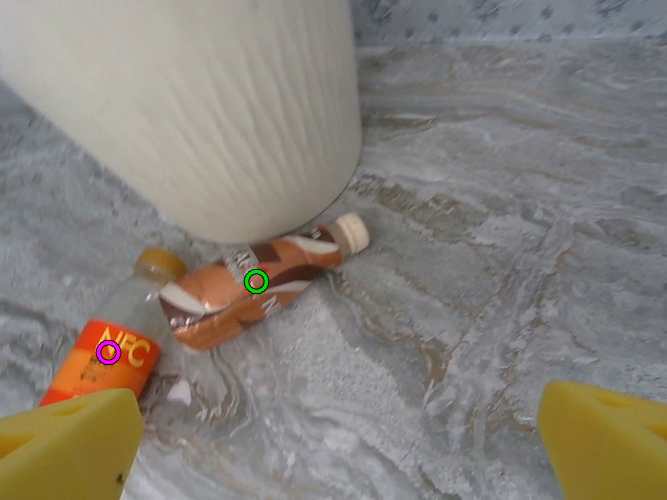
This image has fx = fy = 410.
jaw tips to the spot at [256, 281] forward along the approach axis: 19 centimetres
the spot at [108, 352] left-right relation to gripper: left
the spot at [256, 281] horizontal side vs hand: left
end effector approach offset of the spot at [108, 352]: 16 centimetres
